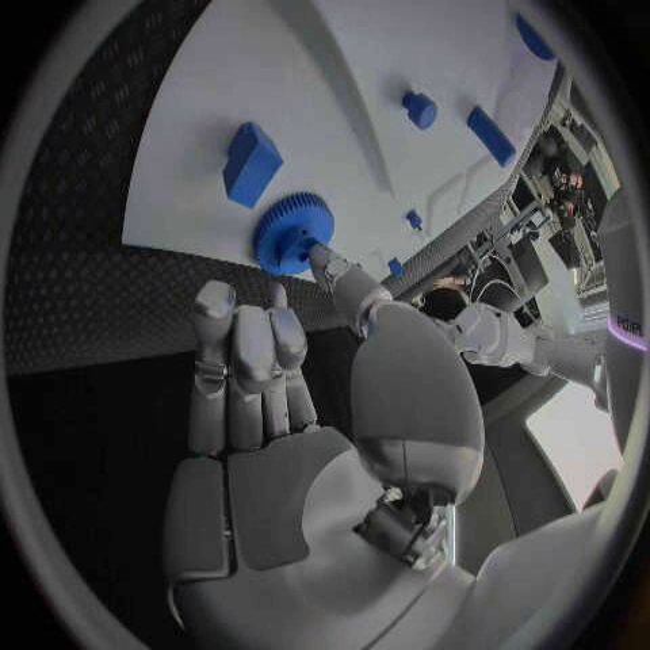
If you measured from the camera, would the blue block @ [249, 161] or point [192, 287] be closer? blue block @ [249, 161]
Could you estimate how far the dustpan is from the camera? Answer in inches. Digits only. no dustpan visible
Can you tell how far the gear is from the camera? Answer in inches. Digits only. 4.3
